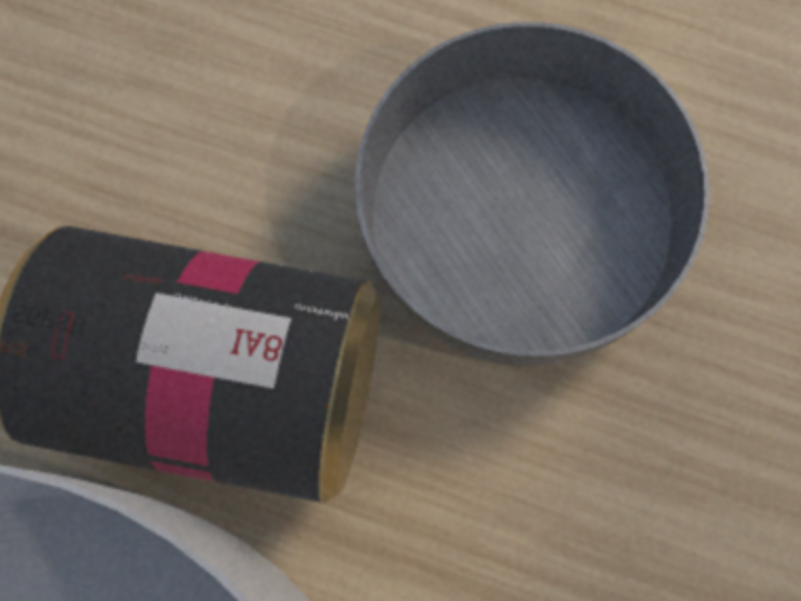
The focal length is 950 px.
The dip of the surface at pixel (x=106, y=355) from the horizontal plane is 12 degrees.
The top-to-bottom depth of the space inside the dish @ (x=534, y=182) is 3.4 cm.
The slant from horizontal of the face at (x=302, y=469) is 52 degrees.
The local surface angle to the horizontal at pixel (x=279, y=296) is 34 degrees.
